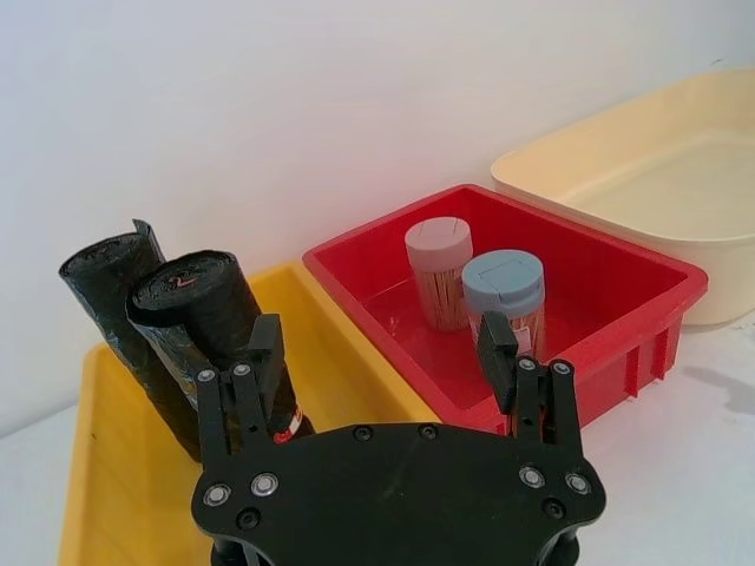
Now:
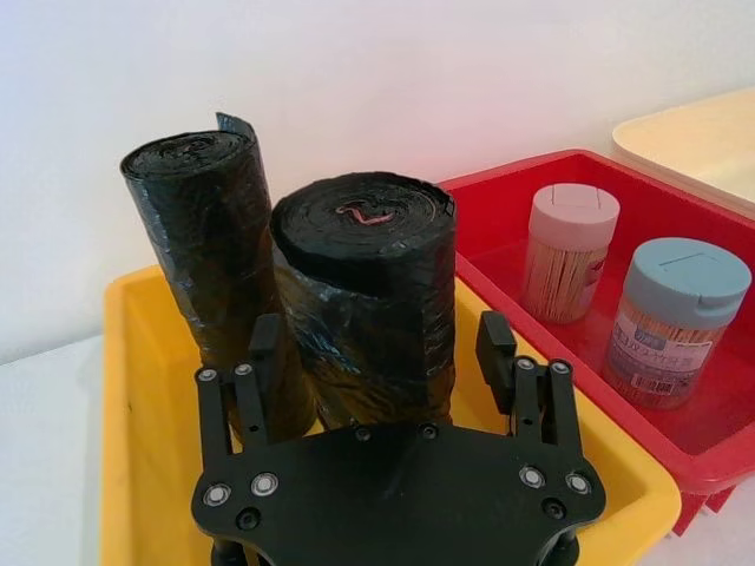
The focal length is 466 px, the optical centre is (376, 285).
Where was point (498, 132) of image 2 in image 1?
[396, 181]
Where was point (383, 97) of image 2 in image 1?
[285, 173]
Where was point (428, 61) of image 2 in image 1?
[317, 140]
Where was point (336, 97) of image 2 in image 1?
[245, 181]
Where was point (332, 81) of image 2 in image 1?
[238, 171]
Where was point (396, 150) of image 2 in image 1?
[308, 212]
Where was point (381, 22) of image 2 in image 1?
[269, 120]
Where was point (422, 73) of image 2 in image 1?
[315, 149]
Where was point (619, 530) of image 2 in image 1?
hidden
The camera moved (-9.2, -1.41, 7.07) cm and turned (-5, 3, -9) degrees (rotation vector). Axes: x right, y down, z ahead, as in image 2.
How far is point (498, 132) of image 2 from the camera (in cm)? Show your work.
In image 1: (396, 181)
Lens distortion: small
Without the rotation = (396, 181) rotated by (5, -3, 9) degrees = (391, 140)
Shift in x = 391 - 498 = -107 px
Pixels from centre = 391 - 376 = 15 px
Depth = (focal length × move right - pixels from centre × move ahead) / shift = (466 × (-9.2) - 15 × 7.07) / (-107) = (-4287.2 - 106.05) / (-107) = -4393.25 / (-107) = 41.1 cm
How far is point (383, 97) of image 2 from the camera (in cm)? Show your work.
In image 1: (285, 173)
Lens distortion: small
Without the rotation = (285, 173) rotated by (5, -3, 9) degrees = (279, 112)
Shift in x = 279 - 383 = -104 px
Pixels from centre = 279 - 376 = -97 px
Depth = (focal length × move right - pixels from centre × move ahead) / shift = (466 × (-9.2) - (-97) × 7.07) / (-104) = (-4287.2 - (-685.79)) / (-104) = -3601.41 / (-104) = 34.6 cm
